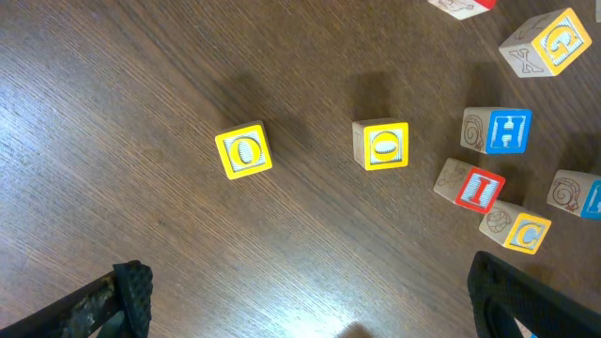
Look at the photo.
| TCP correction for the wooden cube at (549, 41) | 16.2 cm right, 6.1 cm up |
